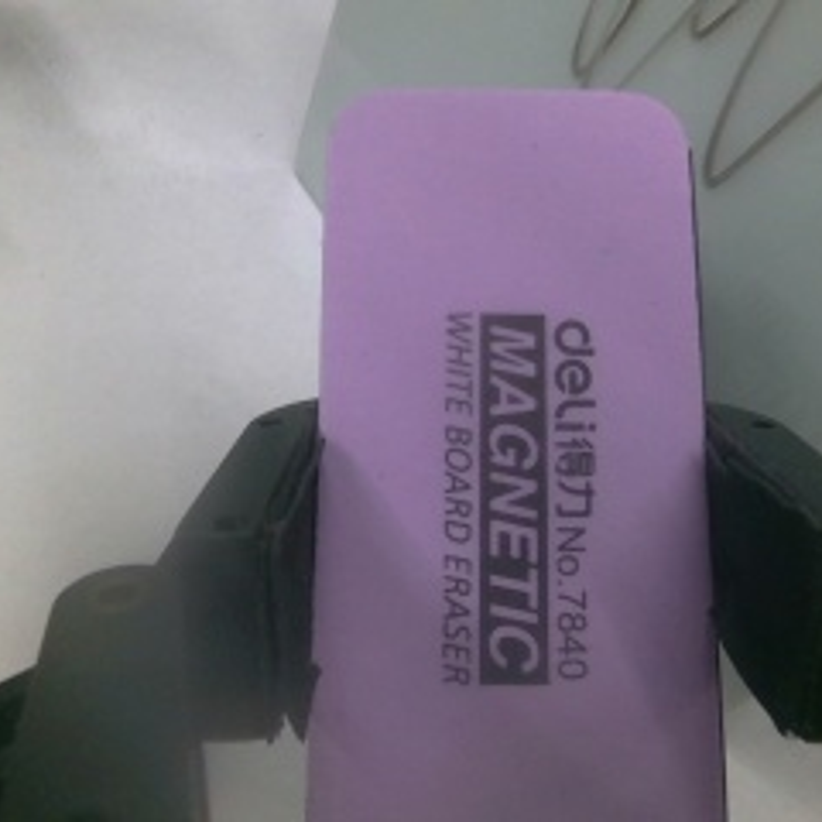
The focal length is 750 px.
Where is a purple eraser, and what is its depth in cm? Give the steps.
Pixel: (518, 686)
Opposite edges: (323, 457), (703, 457)
Apparent size = 703 − 323 = 380 px
Real size ≈ 4.1 cm
Distance from the camera = focal length × real size ÷ apparent size = 750 × 4.1 ÷ 380 = 8.1 cm
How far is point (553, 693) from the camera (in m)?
0.077
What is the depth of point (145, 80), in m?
0.290
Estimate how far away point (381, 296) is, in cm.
8.4
